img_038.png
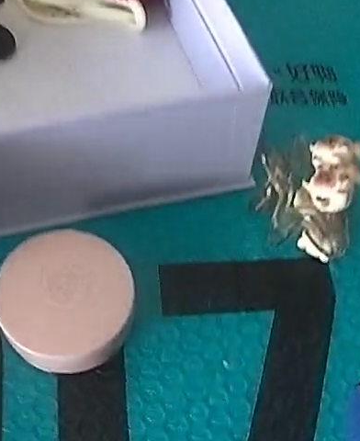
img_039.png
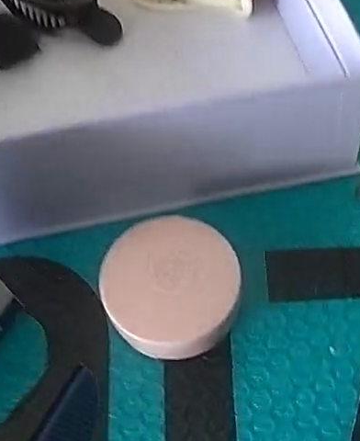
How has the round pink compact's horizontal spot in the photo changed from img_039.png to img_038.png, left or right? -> left
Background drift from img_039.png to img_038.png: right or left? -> left
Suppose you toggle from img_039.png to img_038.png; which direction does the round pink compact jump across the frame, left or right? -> left
